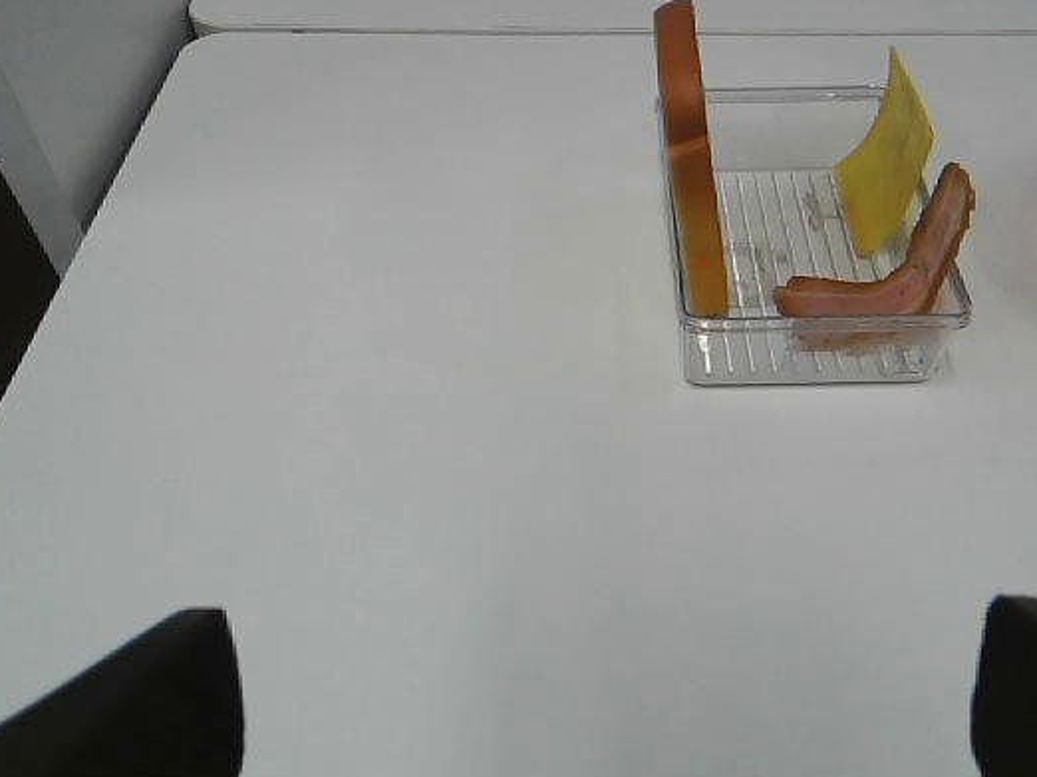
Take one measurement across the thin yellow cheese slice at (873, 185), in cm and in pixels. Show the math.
Real size ≈ 8.3 cm
Endpoints: (850, 236), (917, 92)
Size in the image = sqrt((917 - 850)^2 + (236 - 92)^2) = 159 px
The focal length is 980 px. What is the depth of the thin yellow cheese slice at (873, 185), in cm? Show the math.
Depth = focal length * real size / size in the image = 980 * 8.3 / 159 = 51.2 cm
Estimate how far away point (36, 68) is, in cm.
53.3
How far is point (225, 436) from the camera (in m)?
0.456
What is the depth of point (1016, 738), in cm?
11.1
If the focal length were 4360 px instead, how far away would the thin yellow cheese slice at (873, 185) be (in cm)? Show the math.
Depth = focal length * real size / size in the image = 4360 * 8.3 / 159 = 227.6 cm
